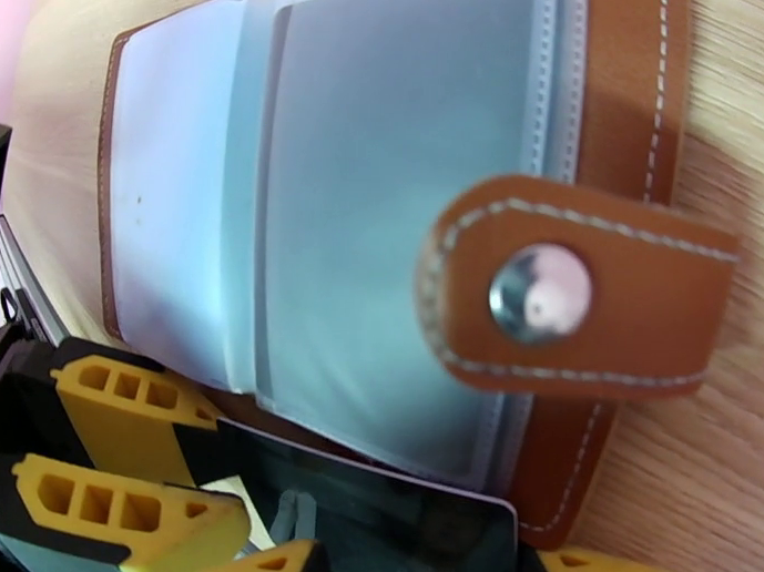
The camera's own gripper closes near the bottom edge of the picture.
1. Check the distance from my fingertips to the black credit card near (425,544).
approximately 0.5 centimetres
